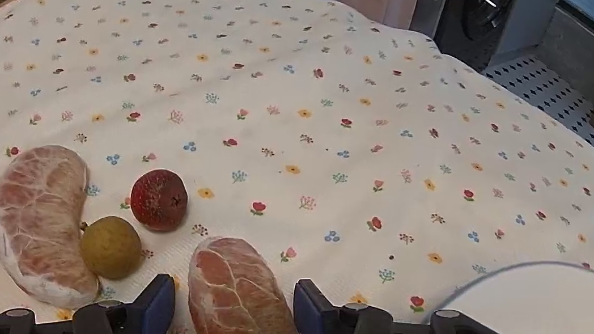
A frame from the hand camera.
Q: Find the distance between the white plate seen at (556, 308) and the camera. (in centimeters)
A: 13.6 centimeters.
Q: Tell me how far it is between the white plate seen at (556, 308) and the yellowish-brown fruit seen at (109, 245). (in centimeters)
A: 19.0 centimeters.
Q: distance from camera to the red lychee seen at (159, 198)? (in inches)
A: 7.0 inches.
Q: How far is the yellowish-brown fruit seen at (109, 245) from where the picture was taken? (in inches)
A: 6.2 inches.
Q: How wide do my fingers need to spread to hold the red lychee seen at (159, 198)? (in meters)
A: 0.025 meters.
